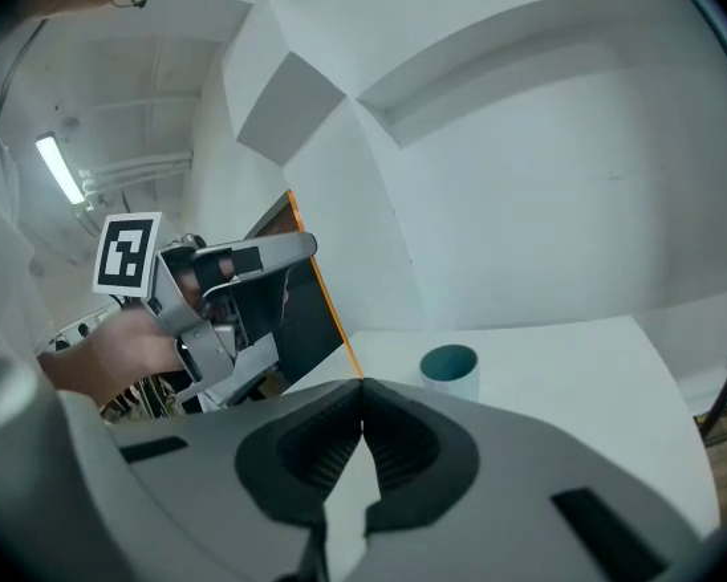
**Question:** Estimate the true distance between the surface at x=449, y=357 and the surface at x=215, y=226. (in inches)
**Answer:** Straight line: 86.5 inches.

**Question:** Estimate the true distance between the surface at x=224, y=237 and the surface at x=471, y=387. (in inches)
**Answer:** Straight line: 78.7 inches.

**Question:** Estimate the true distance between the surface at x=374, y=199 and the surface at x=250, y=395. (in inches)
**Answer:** Straight line: 39.3 inches.

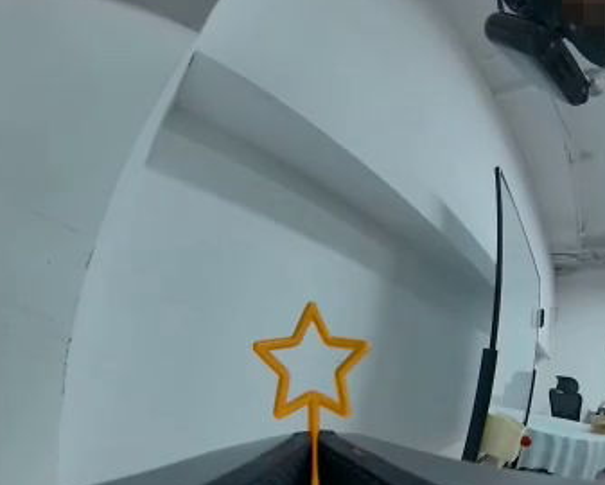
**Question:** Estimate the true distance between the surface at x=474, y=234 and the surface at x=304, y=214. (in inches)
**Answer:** Straight line: 29.4 inches.

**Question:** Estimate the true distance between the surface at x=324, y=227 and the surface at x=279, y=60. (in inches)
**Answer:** Straight line: 15.3 inches.

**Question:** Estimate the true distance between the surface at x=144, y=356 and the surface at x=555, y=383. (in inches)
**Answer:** Straight line: 204.8 inches.

